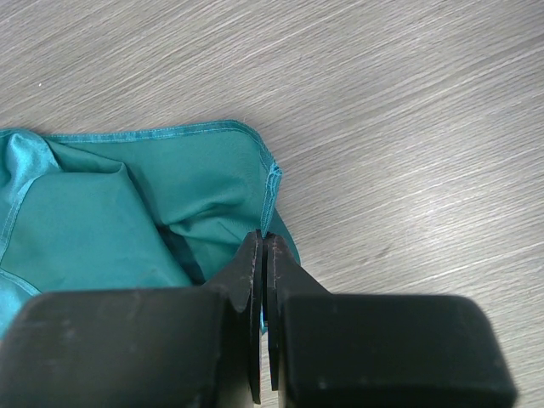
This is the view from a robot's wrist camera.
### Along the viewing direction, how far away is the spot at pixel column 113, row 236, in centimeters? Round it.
29 cm

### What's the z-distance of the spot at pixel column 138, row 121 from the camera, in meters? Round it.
0.29 m

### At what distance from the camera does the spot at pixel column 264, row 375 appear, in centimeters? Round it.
9 cm

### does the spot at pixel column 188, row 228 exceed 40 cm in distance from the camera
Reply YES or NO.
NO

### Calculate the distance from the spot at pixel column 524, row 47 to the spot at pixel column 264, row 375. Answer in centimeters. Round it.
29 cm

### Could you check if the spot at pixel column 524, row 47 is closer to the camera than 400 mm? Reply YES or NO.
YES

